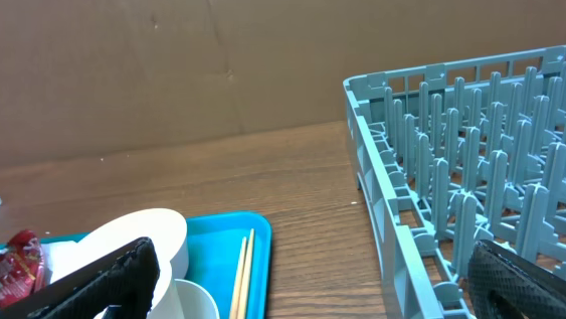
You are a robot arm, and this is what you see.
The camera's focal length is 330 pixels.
### How far ahead of the fingertips is the small red wrapper @ <18, 264>, measured along the gripper's pointing direction, in mm?
Roughly 178 millimeters.

### Is the gripper currently to the right of the dish rack @ <490, 141>, so that it must move left? Reply YES or NO.
NO

### The dish rack @ <490, 141>: how far in front of the fingers, along the direction the hand points, in mm?
Looks like 269 millimeters.

### In this camera frame, is the small red wrapper @ <18, 264> above or below where the gripper is pointing, i.e. should it move up or down?
In the picture, down.

### The small red wrapper @ <18, 264>, relative to the gripper: left side or right side?
It's left for the small red wrapper @ <18, 264>.

